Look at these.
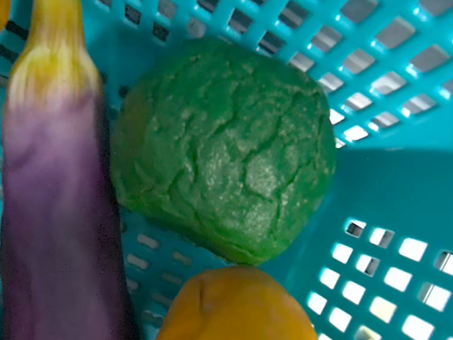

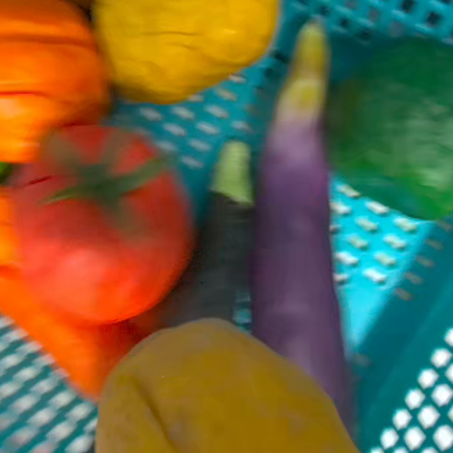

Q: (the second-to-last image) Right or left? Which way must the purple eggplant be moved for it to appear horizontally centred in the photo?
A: Right.
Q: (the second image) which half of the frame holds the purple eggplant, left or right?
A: Right.
